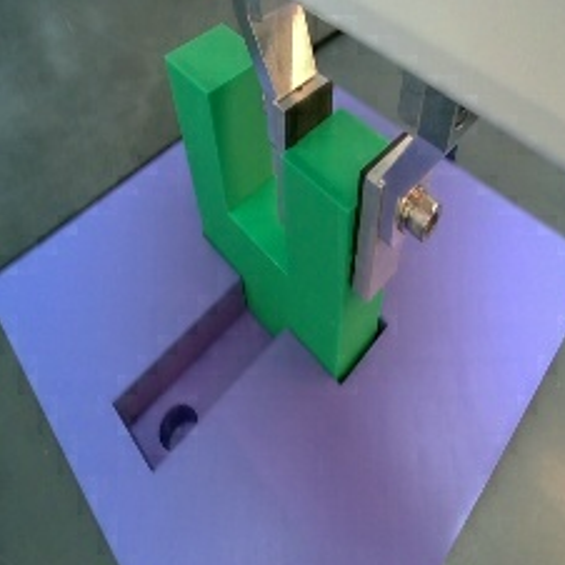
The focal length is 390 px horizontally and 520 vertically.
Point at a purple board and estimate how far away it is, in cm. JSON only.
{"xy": [301, 501], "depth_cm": 15.1}
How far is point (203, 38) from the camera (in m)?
0.167
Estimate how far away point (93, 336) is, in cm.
18.8
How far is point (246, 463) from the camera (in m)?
0.158
